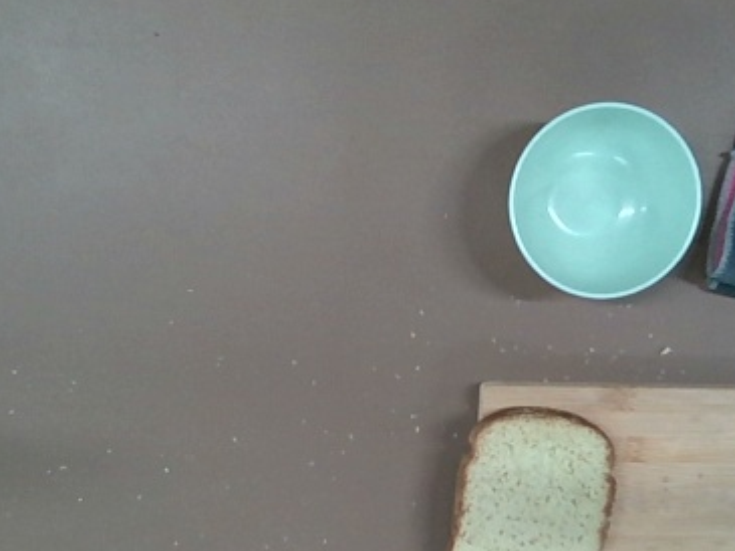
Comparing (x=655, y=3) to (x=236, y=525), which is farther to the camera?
(x=236, y=525)

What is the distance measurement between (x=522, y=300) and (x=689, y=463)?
167mm

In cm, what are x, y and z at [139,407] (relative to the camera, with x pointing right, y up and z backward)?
(-16.2, -9.5, -55.9)

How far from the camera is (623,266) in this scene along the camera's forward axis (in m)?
0.502

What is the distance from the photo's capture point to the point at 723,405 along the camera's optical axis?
0.524 m

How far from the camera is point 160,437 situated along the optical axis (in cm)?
56.0

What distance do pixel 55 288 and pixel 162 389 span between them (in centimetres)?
10.0

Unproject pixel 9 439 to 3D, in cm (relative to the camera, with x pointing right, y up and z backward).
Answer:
(-25.7, -11.9, -56.6)

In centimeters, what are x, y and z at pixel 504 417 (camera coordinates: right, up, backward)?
(9.4, -9.8, -52.6)

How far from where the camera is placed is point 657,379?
0.540m

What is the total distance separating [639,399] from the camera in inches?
20.79

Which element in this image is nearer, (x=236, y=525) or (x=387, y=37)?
(x=387, y=37)

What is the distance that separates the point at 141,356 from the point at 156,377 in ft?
0.056

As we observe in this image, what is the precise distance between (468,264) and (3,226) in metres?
0.320

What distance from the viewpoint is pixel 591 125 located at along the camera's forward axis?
0.489 metres

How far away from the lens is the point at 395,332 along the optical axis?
21.51 inches

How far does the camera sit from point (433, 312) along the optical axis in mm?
544

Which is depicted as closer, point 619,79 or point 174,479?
point 619,79

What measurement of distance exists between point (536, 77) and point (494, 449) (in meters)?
0.252

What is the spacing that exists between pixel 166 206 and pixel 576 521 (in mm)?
356

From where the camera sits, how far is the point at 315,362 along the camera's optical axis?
551 mm
